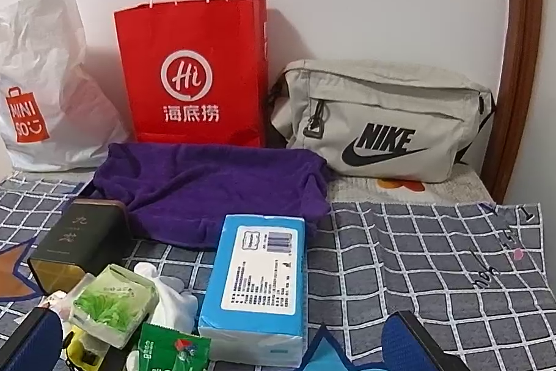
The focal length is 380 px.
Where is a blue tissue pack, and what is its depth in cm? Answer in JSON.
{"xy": [253, 307], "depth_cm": 31.6}
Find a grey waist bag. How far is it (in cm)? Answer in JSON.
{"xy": [369, 117], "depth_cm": 54.0}
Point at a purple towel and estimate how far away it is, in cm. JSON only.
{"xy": [179, 191], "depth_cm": 57.5}
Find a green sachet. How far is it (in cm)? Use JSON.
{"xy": [172, 357], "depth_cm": 27.6}
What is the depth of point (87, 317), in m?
0.284
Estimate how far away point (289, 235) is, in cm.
38.9
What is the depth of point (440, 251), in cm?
43.1
